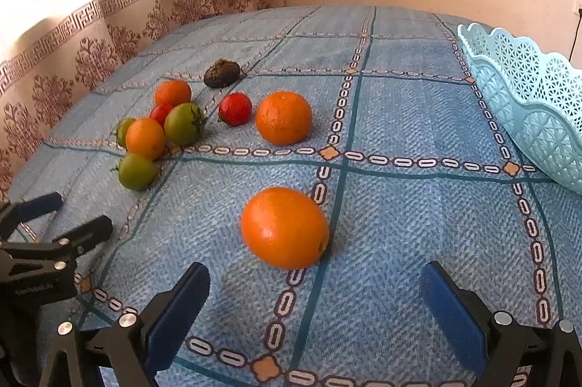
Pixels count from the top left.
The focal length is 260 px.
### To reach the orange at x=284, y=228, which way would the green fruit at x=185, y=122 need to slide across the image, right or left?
Right

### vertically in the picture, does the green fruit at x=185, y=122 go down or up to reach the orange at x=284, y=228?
Down

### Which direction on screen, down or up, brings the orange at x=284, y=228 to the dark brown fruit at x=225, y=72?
Up

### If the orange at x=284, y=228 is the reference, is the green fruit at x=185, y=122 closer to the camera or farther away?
Farther

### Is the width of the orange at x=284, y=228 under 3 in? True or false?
True

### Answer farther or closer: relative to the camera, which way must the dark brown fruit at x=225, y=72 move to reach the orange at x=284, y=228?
Closer

